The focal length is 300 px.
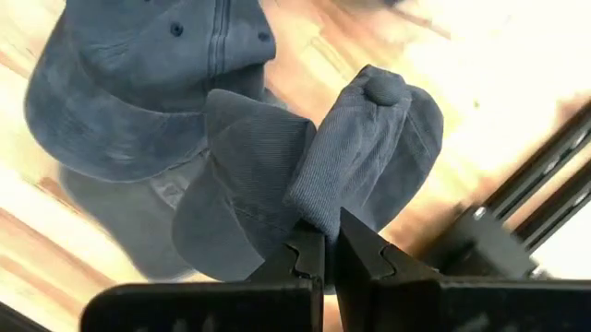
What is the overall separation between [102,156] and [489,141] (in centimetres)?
39.1

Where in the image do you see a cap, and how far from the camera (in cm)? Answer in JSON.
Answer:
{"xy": [355, 157], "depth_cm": 11.1}

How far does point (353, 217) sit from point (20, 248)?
1.271 ft

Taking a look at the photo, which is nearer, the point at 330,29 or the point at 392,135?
the point at 392,135

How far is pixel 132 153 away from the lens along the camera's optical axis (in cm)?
26.2

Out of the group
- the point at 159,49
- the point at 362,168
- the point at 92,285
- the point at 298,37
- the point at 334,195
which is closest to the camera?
the point at 334,195

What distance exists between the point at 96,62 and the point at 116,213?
0.151 metres

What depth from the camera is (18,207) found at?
0.302m

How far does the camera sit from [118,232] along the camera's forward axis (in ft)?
1.015

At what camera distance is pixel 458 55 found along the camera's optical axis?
30.6 centimetres

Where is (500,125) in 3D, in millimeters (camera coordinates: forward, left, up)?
(329, -221, 44)

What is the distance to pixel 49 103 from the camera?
250 millimetres

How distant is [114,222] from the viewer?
30.5cm

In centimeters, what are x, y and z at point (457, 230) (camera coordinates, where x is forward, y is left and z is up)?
(33.2, -17.5, -7.2)

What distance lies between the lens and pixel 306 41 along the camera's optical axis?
290 millimetres

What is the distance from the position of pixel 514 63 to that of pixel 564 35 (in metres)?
0.058

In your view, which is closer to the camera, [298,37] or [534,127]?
[298,37]

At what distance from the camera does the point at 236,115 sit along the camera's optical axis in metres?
0.129
